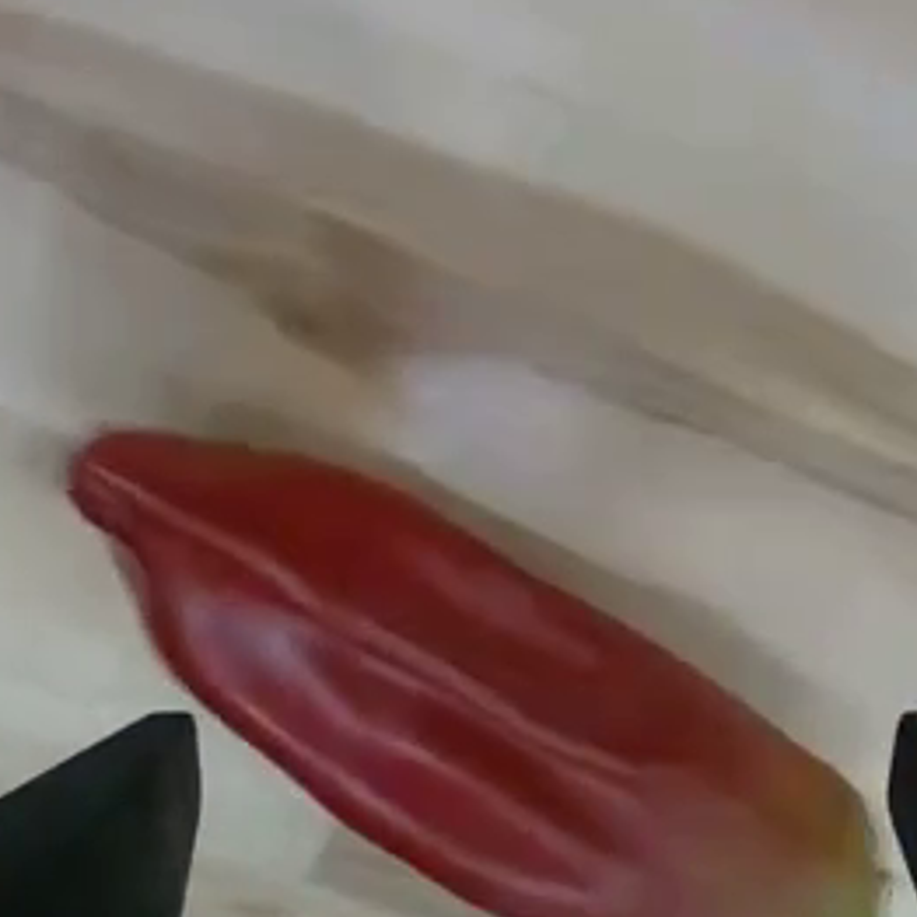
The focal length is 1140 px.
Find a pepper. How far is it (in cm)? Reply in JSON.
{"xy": [498, 733], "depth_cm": 14.7}
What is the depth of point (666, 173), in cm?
14.7
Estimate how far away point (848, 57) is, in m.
0.140
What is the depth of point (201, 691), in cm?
15.0
